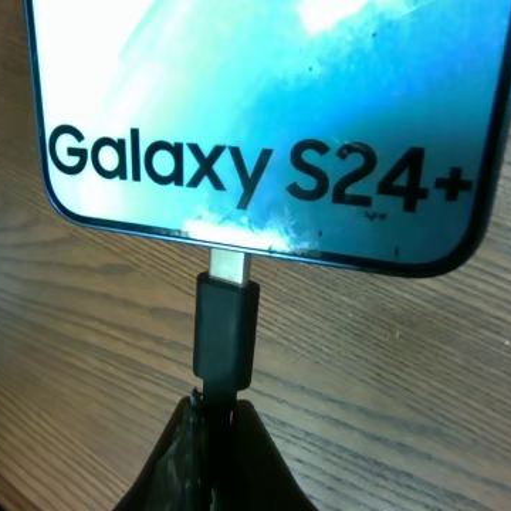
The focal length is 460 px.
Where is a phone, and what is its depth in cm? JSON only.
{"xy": [280, 128], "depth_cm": 6.5}
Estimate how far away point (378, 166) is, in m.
0.062
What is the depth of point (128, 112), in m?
0.072
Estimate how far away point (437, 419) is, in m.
0.201
